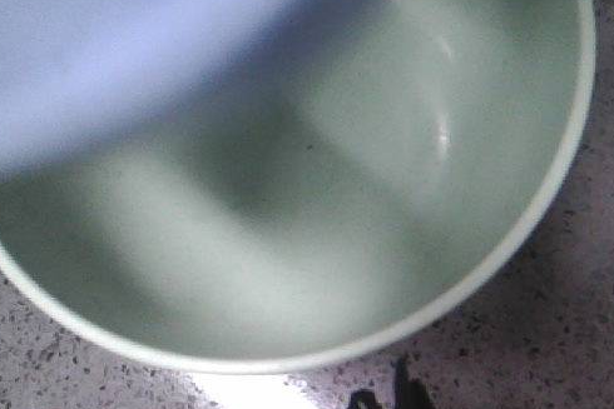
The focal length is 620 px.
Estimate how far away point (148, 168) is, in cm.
15.9
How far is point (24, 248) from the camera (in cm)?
12.3
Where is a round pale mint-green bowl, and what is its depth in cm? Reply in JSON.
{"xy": [288, 238], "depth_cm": 16.5}
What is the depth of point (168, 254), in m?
0.15
